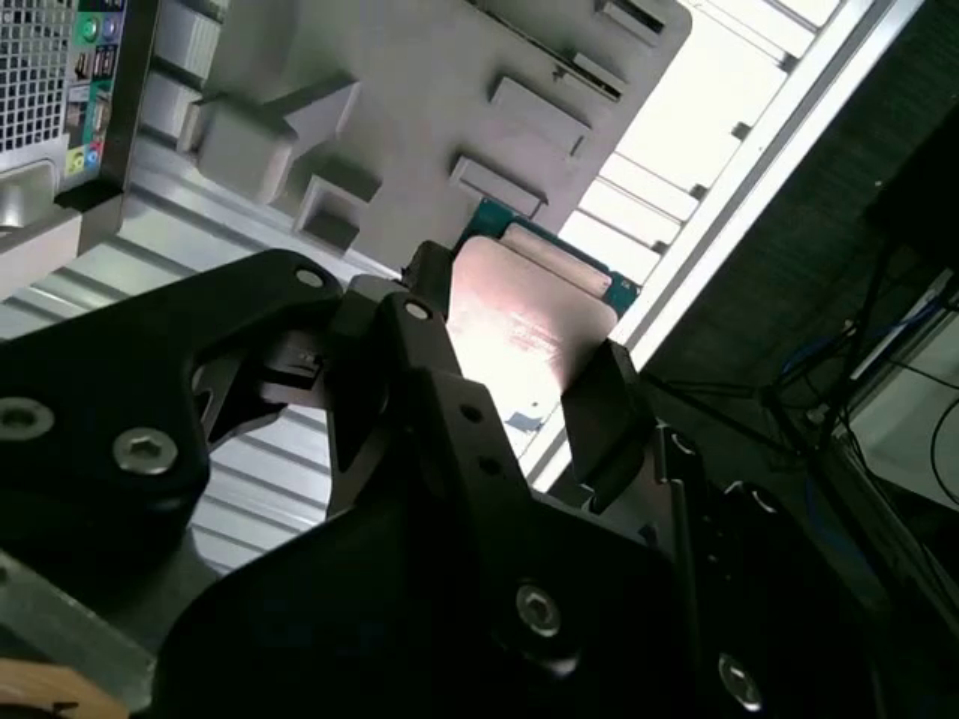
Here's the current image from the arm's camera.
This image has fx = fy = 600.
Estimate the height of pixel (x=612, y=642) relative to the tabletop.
roughly 315mm
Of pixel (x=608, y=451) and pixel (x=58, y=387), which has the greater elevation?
pixel (x=58, y=387)
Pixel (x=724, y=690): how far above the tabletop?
roughly 321mm
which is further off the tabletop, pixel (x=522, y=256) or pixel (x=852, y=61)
pixel (x=522, y=256)
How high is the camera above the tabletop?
roughly 356mm
